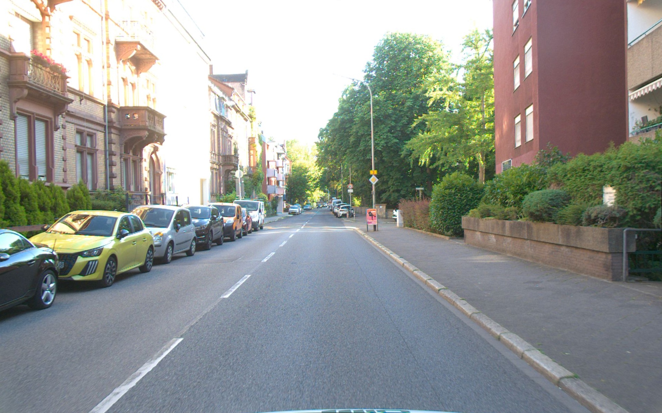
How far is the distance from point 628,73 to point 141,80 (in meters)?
23.4

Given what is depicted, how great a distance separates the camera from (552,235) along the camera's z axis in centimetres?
1234

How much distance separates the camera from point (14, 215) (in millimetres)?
15132

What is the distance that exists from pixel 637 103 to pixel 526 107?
7.23 metres

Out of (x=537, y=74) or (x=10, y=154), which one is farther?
(x=537, y=74)

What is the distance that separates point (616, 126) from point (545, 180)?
34.8 ft

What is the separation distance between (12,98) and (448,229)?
16.3 metres

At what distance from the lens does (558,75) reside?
74.6ft

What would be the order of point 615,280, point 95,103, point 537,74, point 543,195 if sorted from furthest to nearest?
point 95,103 → point 537,74 → point 543,195 → point 615,280

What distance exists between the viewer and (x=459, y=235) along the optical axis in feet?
76.7

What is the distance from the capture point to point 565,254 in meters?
11.9

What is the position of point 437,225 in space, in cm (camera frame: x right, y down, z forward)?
(430, 92, 2362)

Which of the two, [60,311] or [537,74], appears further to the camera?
[537,74]

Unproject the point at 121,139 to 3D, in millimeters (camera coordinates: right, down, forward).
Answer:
(-10275, -2927, 26654)

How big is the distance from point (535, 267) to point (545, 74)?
13137 mm

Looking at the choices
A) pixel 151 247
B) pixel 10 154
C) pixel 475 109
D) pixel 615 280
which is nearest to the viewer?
pixel 615 280

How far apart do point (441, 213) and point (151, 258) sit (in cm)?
1271

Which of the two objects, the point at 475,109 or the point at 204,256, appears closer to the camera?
the point at 204,256

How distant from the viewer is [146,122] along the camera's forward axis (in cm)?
2666

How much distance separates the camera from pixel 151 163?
33693mm

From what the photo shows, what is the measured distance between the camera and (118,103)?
26.6 m

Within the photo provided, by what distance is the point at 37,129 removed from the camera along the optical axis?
760 inches

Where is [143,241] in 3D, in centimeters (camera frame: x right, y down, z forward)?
(-462, 88, 1331)
